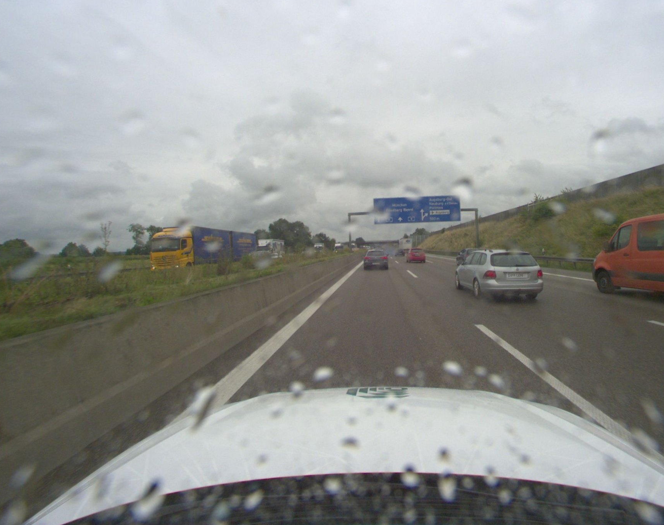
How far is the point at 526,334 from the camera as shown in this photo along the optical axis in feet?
20.4

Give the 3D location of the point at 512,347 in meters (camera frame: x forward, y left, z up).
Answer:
(5.41, -2.73, -1.26)

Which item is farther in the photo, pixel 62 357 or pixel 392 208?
pixel 392 208

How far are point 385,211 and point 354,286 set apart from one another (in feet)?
153

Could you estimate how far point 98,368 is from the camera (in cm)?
355

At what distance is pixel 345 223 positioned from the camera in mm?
60928

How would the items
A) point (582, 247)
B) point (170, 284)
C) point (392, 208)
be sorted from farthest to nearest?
point (392, 208) > point (582, 247) > point (170, 284)

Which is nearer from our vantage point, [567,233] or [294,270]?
[294,270]

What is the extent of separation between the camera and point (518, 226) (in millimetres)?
53148

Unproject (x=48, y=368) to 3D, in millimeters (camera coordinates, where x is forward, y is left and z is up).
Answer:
(3056, 2064, -767)

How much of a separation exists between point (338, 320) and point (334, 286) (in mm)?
7139

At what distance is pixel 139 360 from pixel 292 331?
3.34 metres

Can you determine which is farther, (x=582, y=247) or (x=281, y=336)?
(x=582, y=247)

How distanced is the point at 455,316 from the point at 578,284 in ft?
28.8

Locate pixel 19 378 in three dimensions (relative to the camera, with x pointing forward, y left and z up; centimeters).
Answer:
(285, 211, -77)

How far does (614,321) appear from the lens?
6955mm

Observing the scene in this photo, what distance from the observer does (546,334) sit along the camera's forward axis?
20.1 ft

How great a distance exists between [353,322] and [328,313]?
1.39 meters

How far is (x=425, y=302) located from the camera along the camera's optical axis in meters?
10.3

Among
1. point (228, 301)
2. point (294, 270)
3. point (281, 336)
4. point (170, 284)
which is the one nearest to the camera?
point (228, 301)

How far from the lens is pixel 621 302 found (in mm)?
9168

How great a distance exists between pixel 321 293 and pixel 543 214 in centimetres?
4380

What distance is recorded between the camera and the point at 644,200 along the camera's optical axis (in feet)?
94.1
